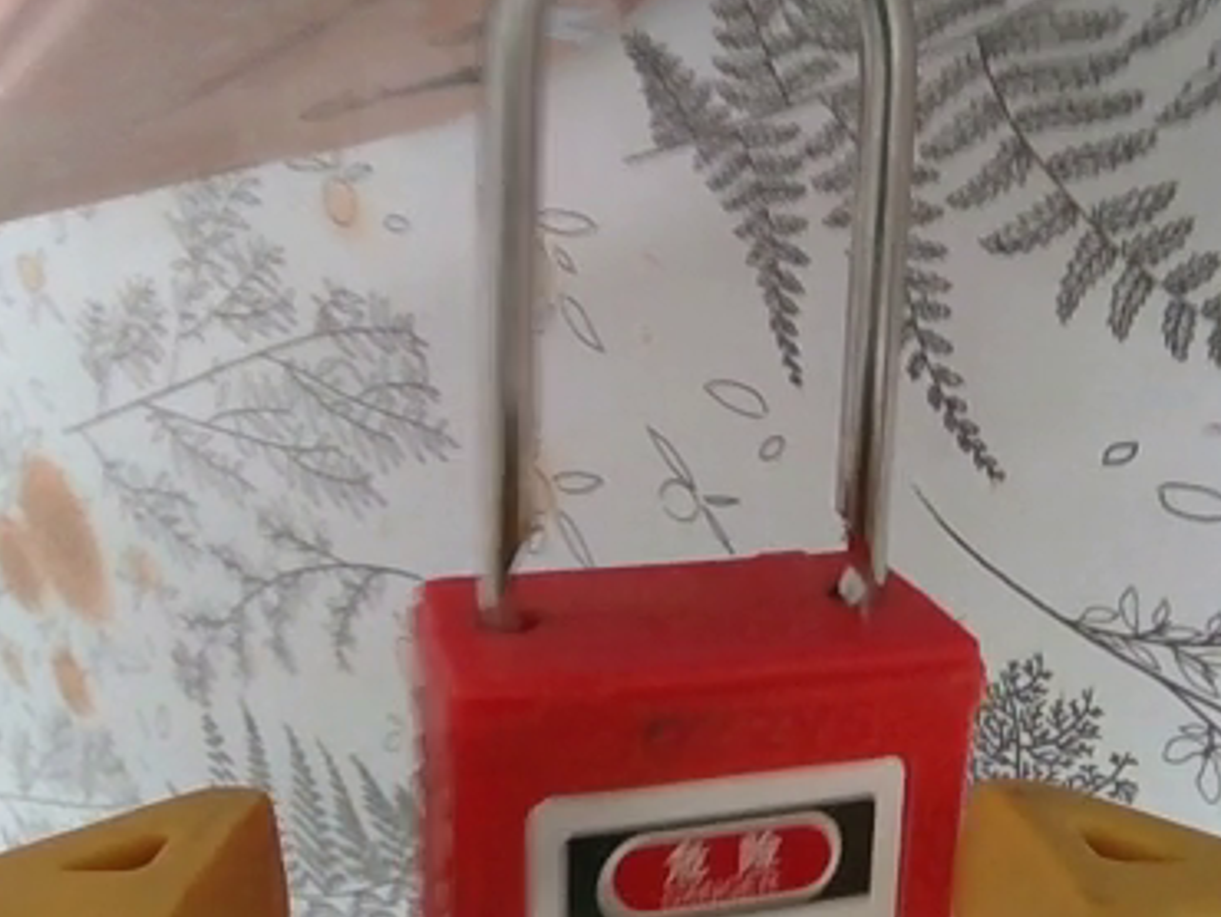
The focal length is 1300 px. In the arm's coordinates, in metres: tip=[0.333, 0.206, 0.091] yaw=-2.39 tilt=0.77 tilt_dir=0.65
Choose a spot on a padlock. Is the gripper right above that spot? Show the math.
Padlock: pixel (694, 770)
Going straight down, the gripper lands at: (622, 853)
Offset right in the picture: about 0.008 m
Offset up in the picture: about 0.013 m
Picture right, in the arm's axes = (cos(yaw), sin(yaw)) = (cos(-2.39), sin(-2.39)) = (-0.731, -0.683)
Picture up, in the arm's axes = (-sin(yaw), cos(yaw)) = (0.683, -0.731)
Move = offset right * picture right + offset up * picture up = 0.008 * (-0.731, -0.683) + 0.013 * (0.683, -0.731) = (0.003, -0.015) m
New position = tip + move = (0.333, 0.206) + (0.003, -0.015) = (0.336, 0.191) m
Length of the move = sqrt(0.003^2 + (-0.015)^2) = 0.015 m
Lined up (within 0.02 m)? 0.015 < 0.02, so yes
